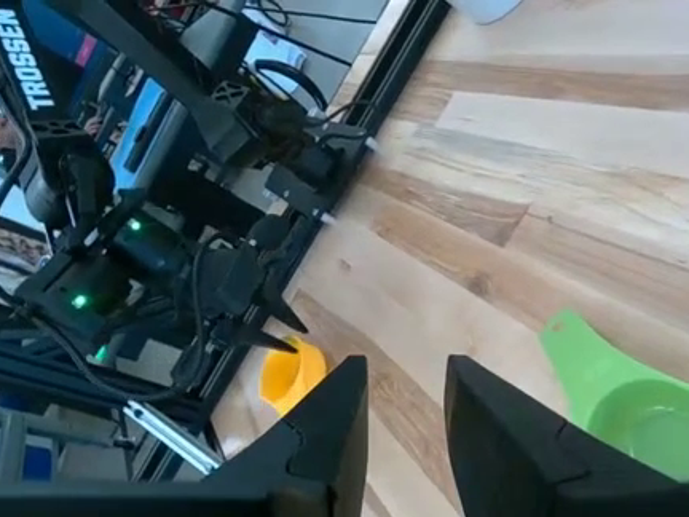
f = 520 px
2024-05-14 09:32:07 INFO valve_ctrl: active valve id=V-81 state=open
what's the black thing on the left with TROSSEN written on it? A robot arm
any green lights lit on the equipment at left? Yes, there are.
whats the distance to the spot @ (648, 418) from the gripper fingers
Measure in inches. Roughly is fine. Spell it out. nine inches
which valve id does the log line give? V-81
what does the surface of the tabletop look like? It has light and darker brown wood planks with visible grain and a few knots.
